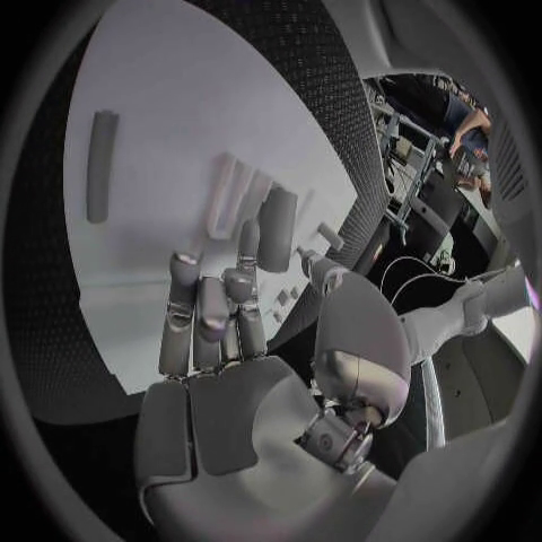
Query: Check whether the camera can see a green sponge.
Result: No
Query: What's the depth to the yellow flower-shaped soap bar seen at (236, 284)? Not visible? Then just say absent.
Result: absent
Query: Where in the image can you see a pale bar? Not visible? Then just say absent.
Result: (221, 195)
